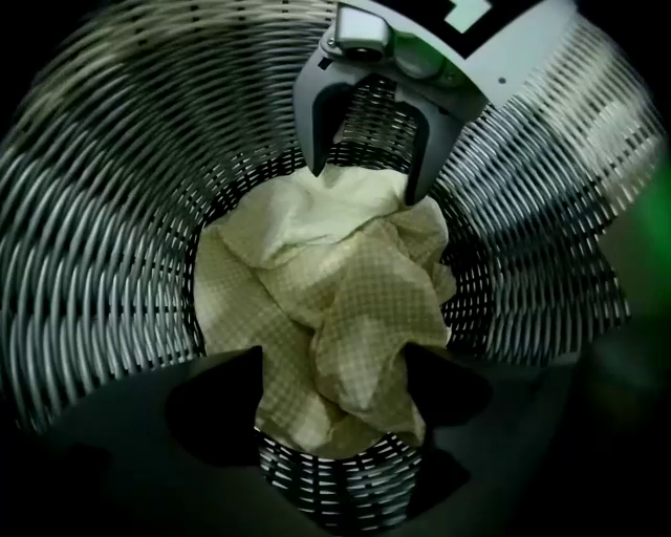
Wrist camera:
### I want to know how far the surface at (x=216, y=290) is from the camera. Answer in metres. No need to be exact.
0.12 metres

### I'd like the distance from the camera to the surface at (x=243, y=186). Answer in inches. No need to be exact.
6 inches

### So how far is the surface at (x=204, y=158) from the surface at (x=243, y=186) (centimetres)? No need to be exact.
6 centimetres

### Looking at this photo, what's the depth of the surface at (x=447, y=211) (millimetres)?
175 millimetres

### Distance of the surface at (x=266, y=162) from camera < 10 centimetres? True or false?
false

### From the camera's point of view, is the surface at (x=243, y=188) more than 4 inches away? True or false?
true

